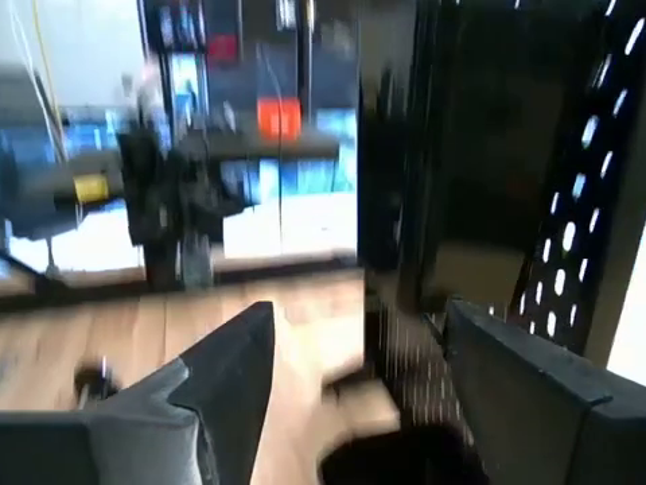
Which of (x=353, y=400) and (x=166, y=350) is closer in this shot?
(x=353, y=400)

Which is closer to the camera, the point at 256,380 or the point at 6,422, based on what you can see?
the point at 6,422

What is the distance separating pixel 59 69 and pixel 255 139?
1769mm

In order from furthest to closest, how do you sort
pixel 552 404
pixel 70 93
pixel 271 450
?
pixel 70 93, pixel 271 450, pixel 552 404

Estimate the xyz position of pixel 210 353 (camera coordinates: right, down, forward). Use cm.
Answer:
(-1.9, 1.9, 7.5)

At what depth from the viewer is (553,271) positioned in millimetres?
239

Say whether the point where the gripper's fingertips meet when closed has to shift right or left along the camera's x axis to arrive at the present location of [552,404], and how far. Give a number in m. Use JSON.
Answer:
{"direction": "right", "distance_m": 0.023}

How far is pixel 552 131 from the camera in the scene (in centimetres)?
23.2

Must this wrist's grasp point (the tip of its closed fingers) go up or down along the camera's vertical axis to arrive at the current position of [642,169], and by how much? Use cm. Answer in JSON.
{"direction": "up", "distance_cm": 5.2}

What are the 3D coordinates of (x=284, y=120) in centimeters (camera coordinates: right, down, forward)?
(-10.3, -32.6, 116.5)

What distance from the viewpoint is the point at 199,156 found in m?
0.640

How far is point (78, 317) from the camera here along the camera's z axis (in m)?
0.671

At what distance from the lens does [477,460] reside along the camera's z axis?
0.310 m

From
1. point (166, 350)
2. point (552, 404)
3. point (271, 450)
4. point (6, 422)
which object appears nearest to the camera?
point (6, 422)

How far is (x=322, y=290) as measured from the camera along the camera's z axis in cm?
76.1

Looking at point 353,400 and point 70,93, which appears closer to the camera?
point 353,400

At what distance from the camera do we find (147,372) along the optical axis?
1.812 feet

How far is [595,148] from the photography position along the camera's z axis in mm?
213

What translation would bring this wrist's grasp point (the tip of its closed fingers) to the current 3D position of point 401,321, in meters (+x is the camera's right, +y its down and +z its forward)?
(0.071, 0.062, 0.337)

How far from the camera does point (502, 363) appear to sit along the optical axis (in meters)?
0.076

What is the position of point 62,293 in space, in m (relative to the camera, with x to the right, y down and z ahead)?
(-0.419, 0.081, 0.693)

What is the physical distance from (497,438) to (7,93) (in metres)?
2.620

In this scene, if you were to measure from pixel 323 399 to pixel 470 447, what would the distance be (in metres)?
0.224

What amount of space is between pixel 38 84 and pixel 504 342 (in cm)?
265.9

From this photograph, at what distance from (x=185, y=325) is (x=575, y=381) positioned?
0.649m

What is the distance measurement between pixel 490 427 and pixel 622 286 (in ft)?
0.557

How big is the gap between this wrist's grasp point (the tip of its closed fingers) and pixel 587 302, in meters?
0.162
